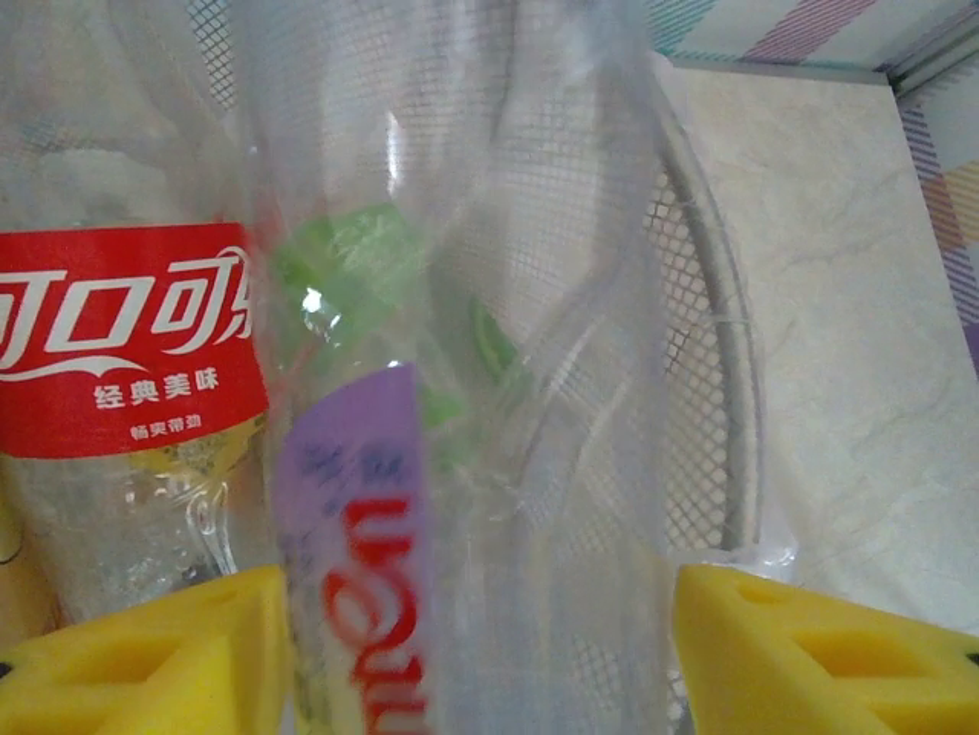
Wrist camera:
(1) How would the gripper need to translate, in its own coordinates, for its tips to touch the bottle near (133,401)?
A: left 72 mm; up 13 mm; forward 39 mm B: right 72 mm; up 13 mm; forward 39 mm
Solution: A
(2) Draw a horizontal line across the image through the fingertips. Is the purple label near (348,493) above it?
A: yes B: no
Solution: A
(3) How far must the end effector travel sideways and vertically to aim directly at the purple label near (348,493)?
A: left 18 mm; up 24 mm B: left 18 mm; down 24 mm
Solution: A
